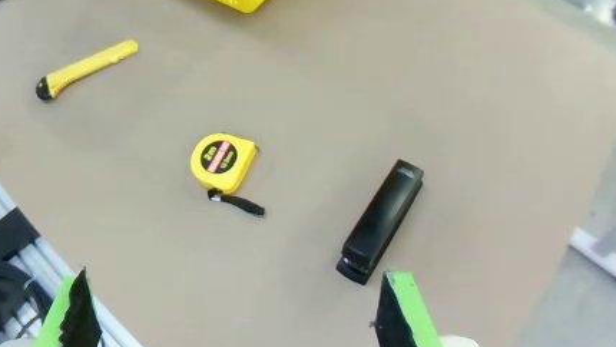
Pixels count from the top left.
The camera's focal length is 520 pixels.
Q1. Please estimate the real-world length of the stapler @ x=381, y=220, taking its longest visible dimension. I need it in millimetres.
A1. 119 millimetres

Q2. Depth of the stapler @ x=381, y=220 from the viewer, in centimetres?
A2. 44.3 centimetres

